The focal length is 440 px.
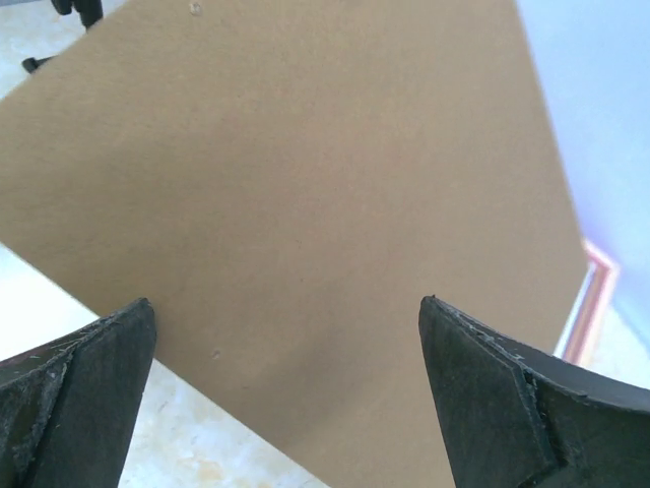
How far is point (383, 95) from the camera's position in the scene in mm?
208

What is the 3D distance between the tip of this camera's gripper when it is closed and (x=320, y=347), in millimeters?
50

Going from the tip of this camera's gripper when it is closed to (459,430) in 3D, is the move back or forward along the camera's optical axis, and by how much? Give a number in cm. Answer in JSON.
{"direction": "back", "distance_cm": 3.3}

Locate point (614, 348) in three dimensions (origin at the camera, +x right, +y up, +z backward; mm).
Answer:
(361, -130, -565)

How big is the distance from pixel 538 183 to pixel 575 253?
4.23 inches

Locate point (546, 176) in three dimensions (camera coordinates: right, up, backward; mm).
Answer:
(168, 51, -343)

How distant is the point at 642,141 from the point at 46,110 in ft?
1.976

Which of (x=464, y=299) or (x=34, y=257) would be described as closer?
(x=34, y=257)

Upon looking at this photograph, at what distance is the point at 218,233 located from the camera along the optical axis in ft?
0.510

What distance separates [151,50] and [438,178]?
0.160 metres

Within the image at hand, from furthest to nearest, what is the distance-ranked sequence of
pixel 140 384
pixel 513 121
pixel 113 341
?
pixel 513 121 → pixel 140 384 → pixel 113 341

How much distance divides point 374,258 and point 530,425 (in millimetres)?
133

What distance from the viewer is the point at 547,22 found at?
21.47 inches

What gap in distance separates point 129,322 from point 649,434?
11.6cm

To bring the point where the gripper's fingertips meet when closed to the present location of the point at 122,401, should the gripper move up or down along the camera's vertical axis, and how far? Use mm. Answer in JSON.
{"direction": "down", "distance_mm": 21}

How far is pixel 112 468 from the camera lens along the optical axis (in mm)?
109

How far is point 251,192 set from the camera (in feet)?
0.536

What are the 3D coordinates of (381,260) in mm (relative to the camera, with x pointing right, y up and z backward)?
(27, -8, -215)

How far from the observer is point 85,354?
0.095 m

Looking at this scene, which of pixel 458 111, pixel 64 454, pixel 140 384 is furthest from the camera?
pixel 458 111

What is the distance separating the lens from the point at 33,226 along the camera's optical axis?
11.7 cm

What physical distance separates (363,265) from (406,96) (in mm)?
87

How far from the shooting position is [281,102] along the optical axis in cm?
17.0

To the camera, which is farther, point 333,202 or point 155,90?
point 333,202

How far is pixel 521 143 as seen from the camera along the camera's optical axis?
30.9cm

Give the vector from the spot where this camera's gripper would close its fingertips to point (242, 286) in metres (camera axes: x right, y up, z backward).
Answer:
(-0.018, 0.006, -0.015)

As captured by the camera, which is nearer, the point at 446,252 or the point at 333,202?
the point at 333,202
